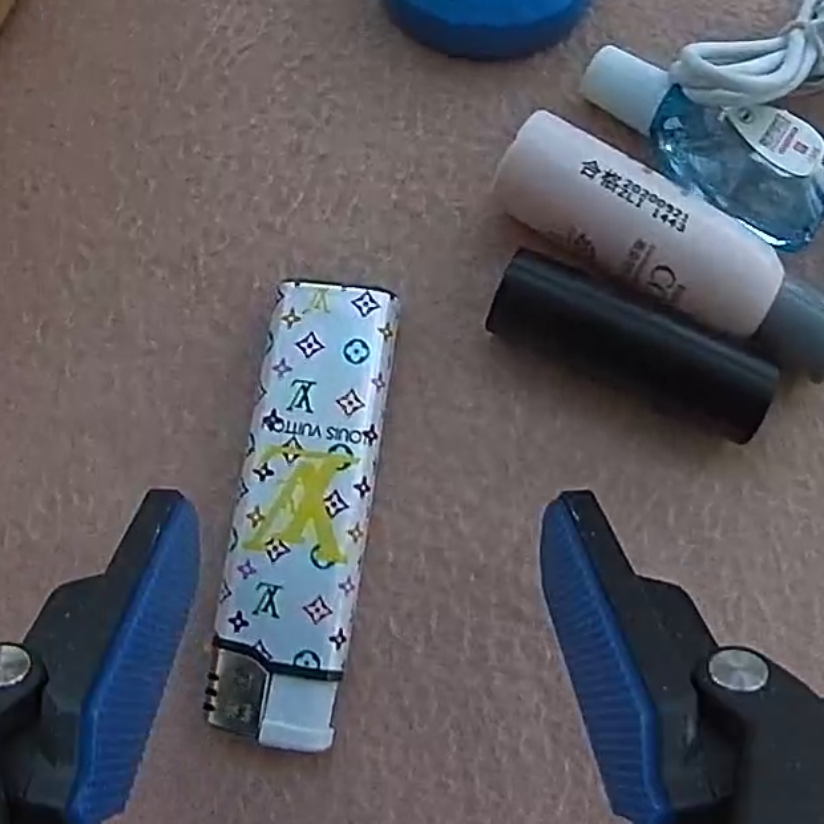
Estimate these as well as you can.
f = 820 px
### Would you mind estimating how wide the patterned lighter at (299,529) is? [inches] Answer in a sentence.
The patterned lighter at (299,529) is roughly 0.9 inches across.

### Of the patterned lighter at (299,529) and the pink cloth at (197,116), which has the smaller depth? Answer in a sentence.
Between the patterned lighter at (299,529) and the pink cloth at (197,116), the one that comes first in depth is the patterned lighter.

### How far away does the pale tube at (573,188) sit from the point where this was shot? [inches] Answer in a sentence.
In camera coordinates, the pale tube at (573,188) has a depth of 5.4 inches.

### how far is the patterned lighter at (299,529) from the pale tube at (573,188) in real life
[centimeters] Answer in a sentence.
Going straight from the pale tube at (573,188) to the patterned lighter at (299,529) covers 7.4 centimeters.

